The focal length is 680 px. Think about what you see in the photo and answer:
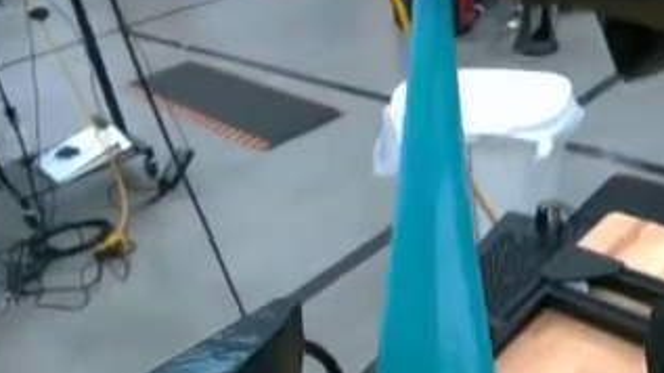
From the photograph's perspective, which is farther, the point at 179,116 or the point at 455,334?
the point at 179,116

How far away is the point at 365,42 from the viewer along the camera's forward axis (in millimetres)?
4087

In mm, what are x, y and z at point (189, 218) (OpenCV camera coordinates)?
(-529, 126, 2642)

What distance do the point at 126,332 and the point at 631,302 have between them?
1.790 metres

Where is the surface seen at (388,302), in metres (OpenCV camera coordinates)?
(0.009, 0.018, 0.104)

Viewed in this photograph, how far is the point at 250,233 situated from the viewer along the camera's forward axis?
2452mm

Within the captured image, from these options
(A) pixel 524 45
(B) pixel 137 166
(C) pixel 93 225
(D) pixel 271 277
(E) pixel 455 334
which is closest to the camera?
(E) pixel 455 334

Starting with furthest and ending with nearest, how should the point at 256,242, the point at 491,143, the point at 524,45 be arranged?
the point at 524,45 > the point at 256,242 > the point at 491,143

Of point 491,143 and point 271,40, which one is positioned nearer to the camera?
point 491,143

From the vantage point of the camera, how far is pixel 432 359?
98mm

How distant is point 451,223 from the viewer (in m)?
0.102

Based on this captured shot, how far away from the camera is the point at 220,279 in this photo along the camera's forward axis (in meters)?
2.256

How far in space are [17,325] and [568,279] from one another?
205.4cm

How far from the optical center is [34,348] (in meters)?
2.107

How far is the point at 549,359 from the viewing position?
1.797 feet

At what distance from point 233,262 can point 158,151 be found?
1007 millimetres

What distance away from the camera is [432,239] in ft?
0.333

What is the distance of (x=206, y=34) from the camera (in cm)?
474.0

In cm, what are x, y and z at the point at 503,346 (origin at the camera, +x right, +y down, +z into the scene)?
(14.9, 13.8, 56.8)

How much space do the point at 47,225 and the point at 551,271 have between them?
242.2 cm

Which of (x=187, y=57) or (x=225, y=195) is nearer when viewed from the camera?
(x=225, y=195)

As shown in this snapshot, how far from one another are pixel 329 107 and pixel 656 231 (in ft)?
8.835

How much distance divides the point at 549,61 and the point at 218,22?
259.5cm
